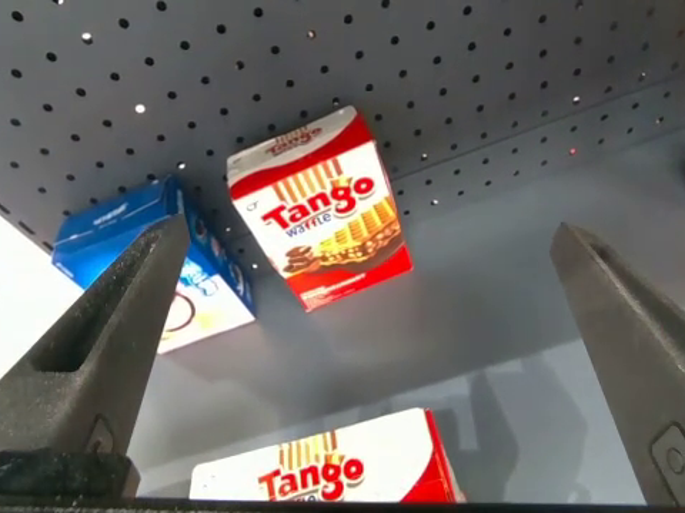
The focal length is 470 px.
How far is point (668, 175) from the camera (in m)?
0.378
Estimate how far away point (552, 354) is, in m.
0.315
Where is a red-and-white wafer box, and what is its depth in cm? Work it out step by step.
Pixel: (308, 184)
Endpoints: (255, 238), (389, 184)
Span in the image = √((389 - 255)² + (238 - 184)²) = 144 px
Physical span ≈ 10.4 cm
Depth = focal length × physical span / span in the image = 470 × 10.4 / 144 = 33.9 cm
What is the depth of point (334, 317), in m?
0.395
